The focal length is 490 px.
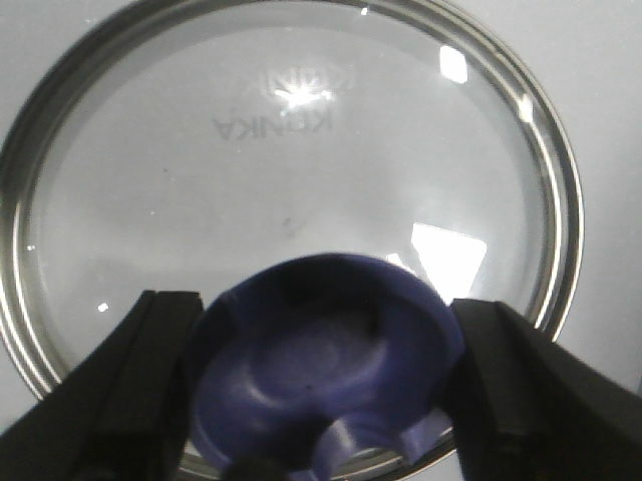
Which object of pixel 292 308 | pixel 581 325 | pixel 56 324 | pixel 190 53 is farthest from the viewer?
pixel 581 325

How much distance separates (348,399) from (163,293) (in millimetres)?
46

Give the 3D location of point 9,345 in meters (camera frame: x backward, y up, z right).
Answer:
(-0.151, -0.039, -0.095)

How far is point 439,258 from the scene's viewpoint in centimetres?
16.6

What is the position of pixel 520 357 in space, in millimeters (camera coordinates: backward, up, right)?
(-92, -26, 37)

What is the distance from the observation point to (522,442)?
3.08 inches

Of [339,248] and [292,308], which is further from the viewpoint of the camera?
[339,248]

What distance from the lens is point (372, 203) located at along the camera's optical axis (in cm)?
15.8

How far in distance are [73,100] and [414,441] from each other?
0.406 feet

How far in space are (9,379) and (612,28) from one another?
0.220 metres

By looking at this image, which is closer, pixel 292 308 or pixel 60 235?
pixel 292 308

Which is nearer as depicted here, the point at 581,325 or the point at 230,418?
the point at 230,418

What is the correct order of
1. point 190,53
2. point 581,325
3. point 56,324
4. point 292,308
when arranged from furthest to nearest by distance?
point 581,325 > point 56,324 > point 190,53 > point 292,308

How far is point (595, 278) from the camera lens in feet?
0.576

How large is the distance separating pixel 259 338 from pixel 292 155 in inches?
2.70

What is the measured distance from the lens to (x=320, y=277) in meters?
0.097

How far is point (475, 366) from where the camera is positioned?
0.091 meters

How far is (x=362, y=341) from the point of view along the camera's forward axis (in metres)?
0.104

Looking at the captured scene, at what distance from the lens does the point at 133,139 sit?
144mm

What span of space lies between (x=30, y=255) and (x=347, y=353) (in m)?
0.106

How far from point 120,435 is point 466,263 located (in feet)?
0.410

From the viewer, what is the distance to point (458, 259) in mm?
167

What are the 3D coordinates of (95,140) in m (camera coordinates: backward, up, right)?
(-0.143, 0.022, -0.065)
